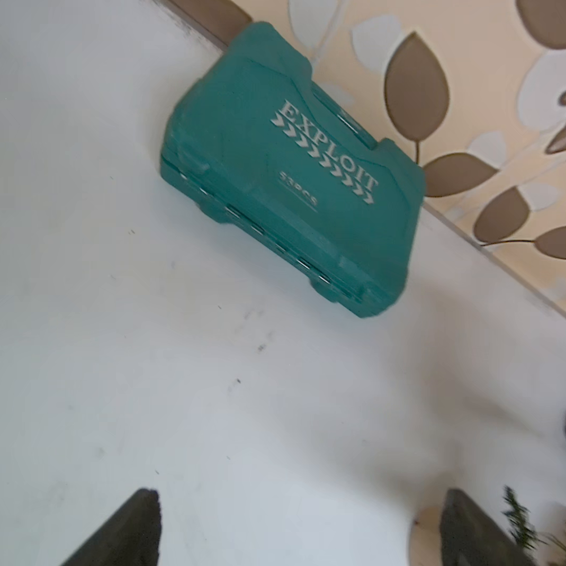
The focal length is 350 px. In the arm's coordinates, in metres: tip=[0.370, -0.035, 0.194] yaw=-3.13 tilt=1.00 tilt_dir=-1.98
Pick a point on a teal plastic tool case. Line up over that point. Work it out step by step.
Teal plastic tool case: pixel (276, 163)
Going straight down, the gripper lands at: (157, 486)
Error right in the image ≈ 0.047 m
Error up in the image ≈ 0.228 m
Image right, in the arm's axes = (cos(yaw), sin(yaw)) = (cos(-3.13), sin(-3.13)) = (-1.000, -0.012)
Image up, in the arm's axes = (-sin(yaw), cos(yaw)) = (0.012, -1.000)
Move = error right × image right + error up × image up = 0.047 × (-1.000, -0.012) + 0.228 × (0.012, -1.000) = (-0.044, -0.229) m
New position = tip + move = (0.370, -0.035) + (-0.044, -0.229) = (0.326, -0.264) m
Length of the move = √((-0.044)² + (-0.229)²) = 0.233 m
Lined up before the move (within 0.02 m)? 0.233 ≥ 0.02, so no
